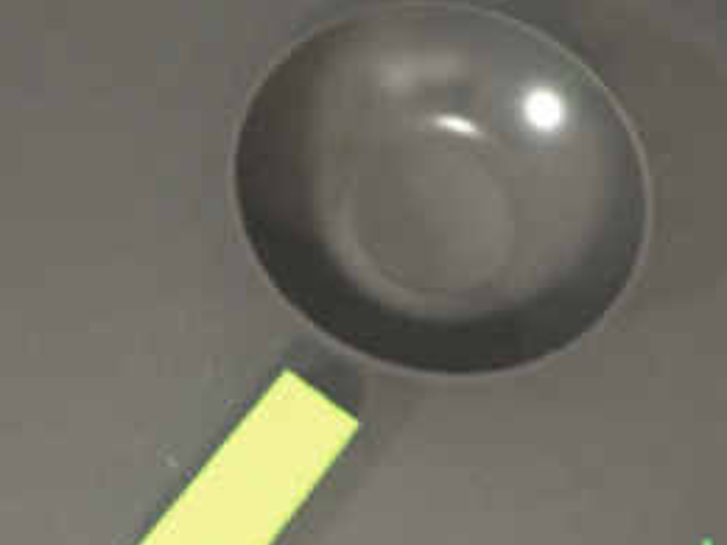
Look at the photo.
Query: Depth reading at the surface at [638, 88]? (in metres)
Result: 0.395
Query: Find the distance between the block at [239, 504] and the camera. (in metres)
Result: 0.290
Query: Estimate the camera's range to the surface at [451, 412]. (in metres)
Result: 0.327
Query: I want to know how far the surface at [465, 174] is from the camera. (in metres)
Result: 0.364
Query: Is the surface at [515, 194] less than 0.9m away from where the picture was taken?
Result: yes
